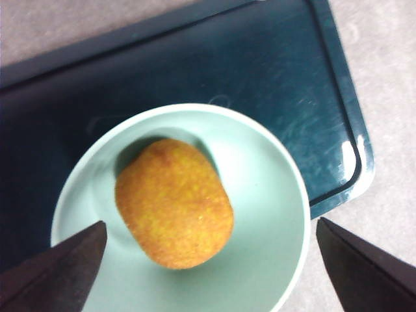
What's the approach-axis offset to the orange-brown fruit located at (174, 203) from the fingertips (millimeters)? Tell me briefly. Roughly 21 mm.
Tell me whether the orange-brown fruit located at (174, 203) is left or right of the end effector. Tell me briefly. Easy: left.
